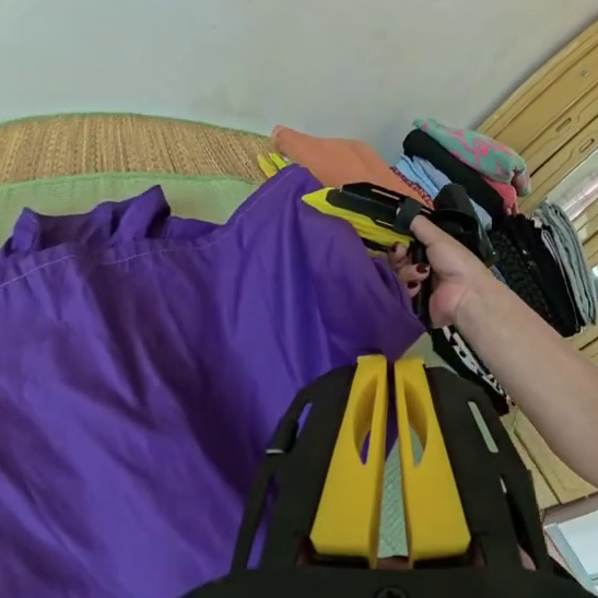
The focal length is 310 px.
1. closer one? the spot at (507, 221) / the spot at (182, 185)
The spot at (182, 185)
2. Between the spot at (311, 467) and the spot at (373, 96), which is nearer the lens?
The spot at (311, 467)
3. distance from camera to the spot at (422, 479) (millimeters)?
63mm
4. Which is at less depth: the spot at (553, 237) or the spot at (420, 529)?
The spot at (420, 529)
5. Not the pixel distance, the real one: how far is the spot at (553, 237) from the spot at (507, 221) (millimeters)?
160mm
